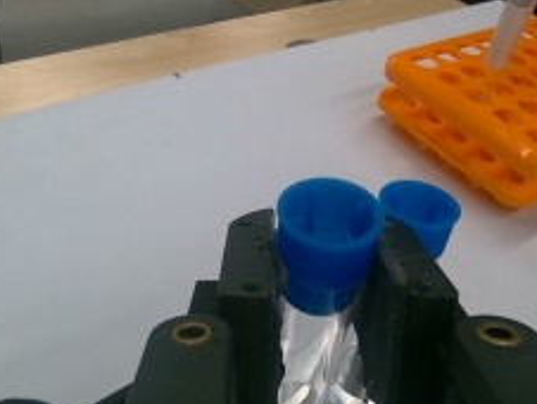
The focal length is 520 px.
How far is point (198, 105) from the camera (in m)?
0.352
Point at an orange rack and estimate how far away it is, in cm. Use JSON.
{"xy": [528, 124], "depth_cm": 28.6}
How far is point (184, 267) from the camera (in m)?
0.252
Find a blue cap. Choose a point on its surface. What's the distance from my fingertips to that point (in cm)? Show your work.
Where the fingertips would meet: pixel (306, 255), depth ≈ 11.2 cm
Blue cap: pixel (329, 212), depth ≈ 9.9 cm
Ahead = object depth - fingertip depth = 9.9 - 11.2 = -1.3 cm
Right of the fingertips ≈ 0.3 cm
Down from the fingertips ≈ -0.9 cm
Distance = √(ahead² + right² + down²) = √((-1.3)² + 0.3² + (-0.9)²) = 1.6 cm
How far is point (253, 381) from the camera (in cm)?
8.3
